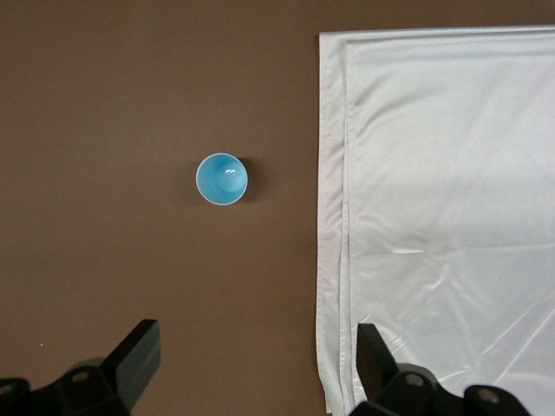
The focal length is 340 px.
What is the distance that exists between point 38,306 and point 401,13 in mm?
813

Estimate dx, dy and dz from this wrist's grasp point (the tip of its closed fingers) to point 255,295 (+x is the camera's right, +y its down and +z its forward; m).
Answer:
(-0.034, 0.089, 0.441)

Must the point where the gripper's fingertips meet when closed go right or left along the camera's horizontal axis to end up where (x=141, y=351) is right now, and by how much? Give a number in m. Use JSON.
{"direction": "left", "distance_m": 0.044}

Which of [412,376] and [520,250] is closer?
[412,376]

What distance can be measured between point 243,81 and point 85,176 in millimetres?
319

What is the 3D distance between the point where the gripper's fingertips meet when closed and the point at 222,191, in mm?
426

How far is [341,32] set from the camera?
535 millimetres

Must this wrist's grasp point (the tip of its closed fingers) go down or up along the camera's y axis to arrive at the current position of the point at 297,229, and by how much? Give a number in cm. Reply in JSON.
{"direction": "up", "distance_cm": 3.2}

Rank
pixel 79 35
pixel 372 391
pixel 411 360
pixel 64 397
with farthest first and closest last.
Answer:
pixel 411 360 → pixel 79 35 → pixel 372 391 → pixel 64 397

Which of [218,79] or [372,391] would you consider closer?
[372,391]

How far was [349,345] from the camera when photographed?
2.004 feet

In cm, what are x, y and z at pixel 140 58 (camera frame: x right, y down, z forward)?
(-23.0, -25.3, 55.0)

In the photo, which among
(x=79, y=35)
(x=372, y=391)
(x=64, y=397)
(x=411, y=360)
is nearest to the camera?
(x=64, y=397)

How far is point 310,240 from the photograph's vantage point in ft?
1.928

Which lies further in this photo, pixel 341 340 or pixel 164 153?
pixel 341 340

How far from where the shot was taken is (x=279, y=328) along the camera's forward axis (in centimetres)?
61.3

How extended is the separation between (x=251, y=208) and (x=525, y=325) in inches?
20.98

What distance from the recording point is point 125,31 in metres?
0.544

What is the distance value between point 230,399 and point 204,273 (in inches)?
10.05

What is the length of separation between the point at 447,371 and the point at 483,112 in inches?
18.32

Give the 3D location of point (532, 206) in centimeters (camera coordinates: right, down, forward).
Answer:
(43.1, -0.9, 56.8)

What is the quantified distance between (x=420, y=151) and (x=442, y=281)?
0.763ft

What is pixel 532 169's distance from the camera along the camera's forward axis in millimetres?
559

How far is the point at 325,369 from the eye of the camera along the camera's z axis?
620mm

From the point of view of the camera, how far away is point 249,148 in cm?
56.8

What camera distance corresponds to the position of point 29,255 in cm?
60.4

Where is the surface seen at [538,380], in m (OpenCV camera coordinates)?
(0.475, 0.311, 0.614)
